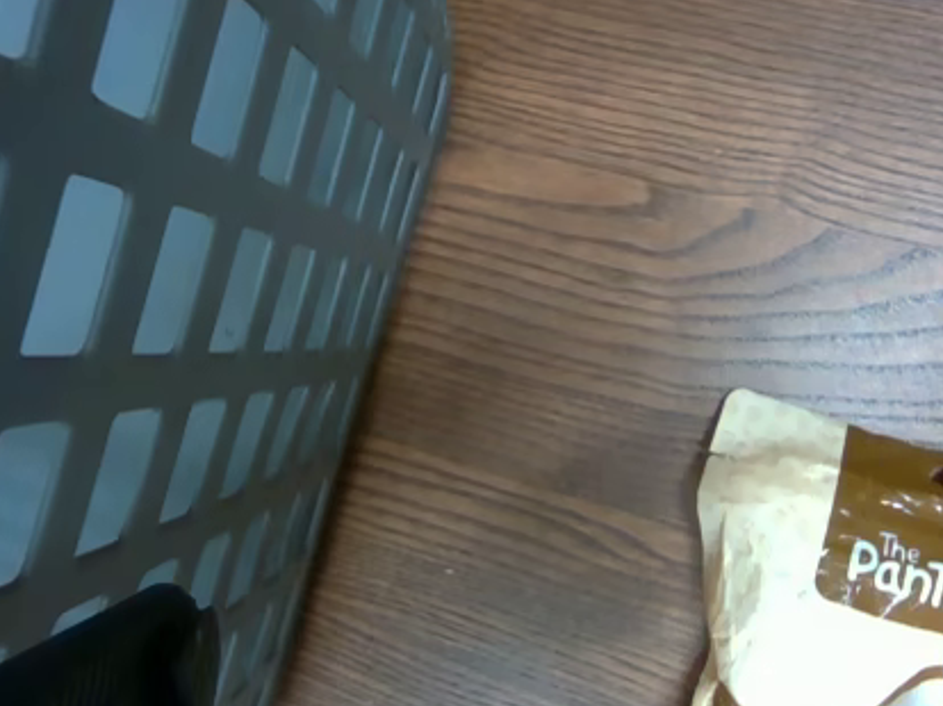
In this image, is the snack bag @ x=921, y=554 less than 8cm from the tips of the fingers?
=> no
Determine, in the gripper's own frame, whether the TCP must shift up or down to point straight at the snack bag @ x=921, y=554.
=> down
